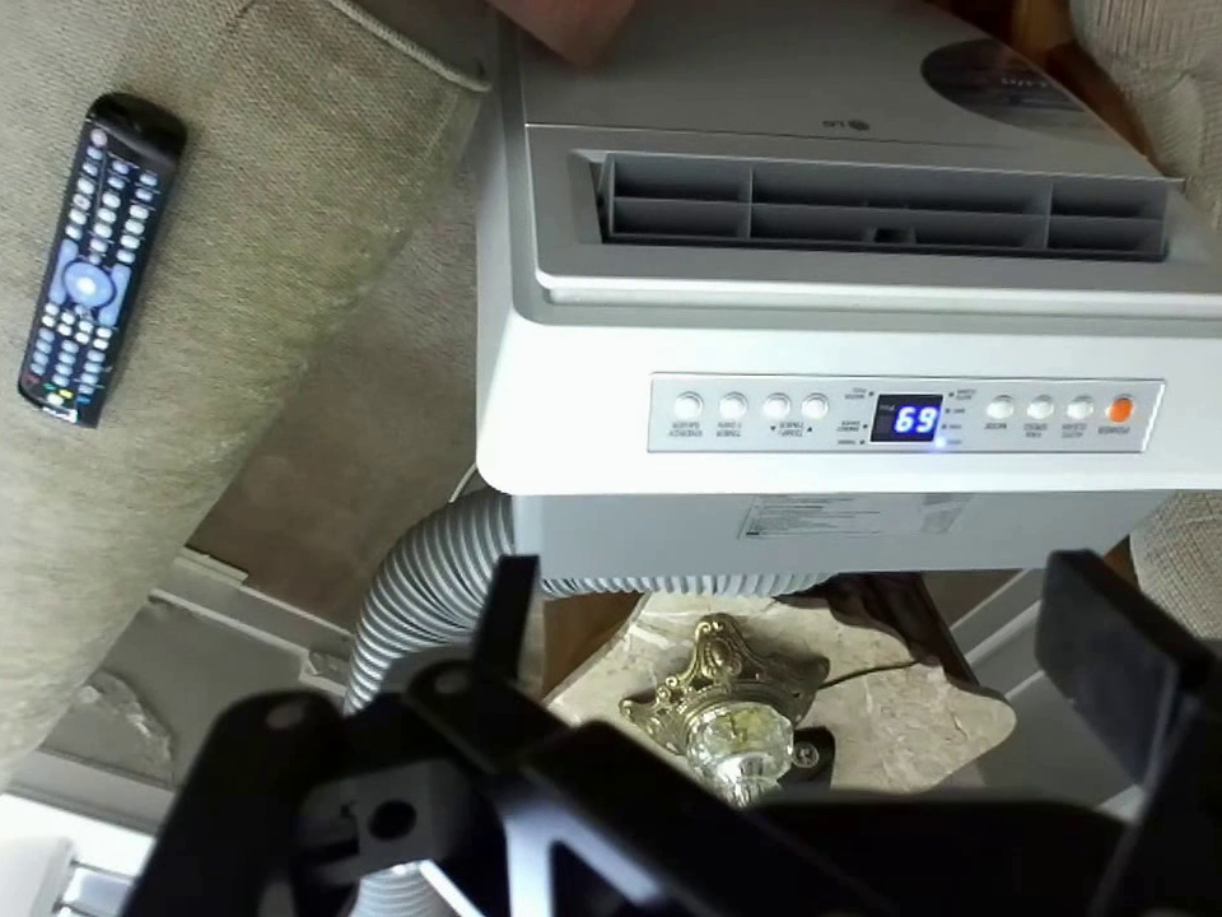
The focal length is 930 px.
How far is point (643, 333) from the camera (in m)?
0.500
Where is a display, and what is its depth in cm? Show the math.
Pixel: (905, 412)
Opposite edges: (875, 418), (938, 418)
Size in pixels = 938 - 875 = 63 px
True size ≈ 3.9 cm
Depth = focal length · true size / size in pixels = 930 · 3.9 / 63 = 57.6 cm
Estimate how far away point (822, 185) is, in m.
0.577
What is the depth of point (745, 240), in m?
0.545
